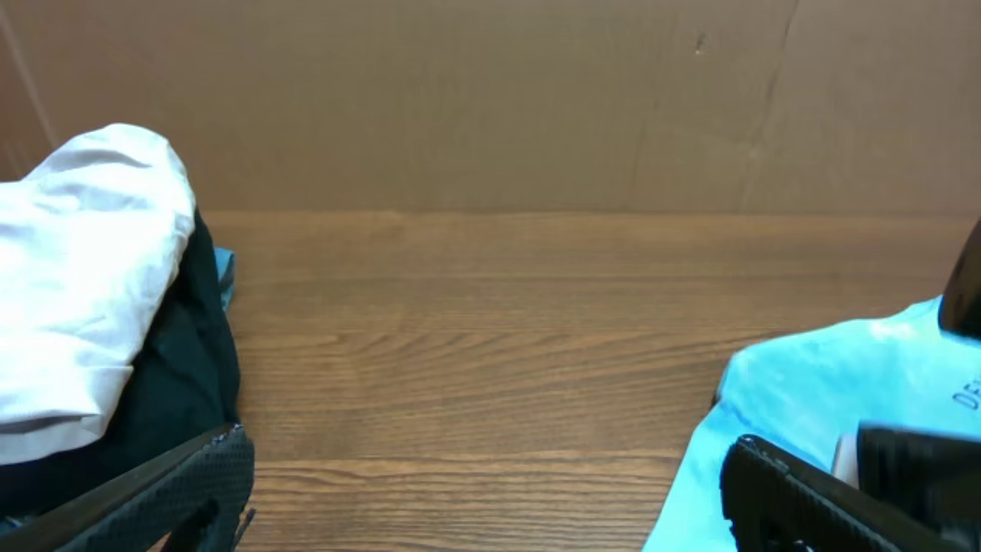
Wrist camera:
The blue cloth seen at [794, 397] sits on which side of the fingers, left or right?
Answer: right
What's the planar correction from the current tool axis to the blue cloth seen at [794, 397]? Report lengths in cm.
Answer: 20.2 centimetres right, 14.5 centimetres down
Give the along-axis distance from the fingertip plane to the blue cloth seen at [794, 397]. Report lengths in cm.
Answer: about 19.1 centimetres
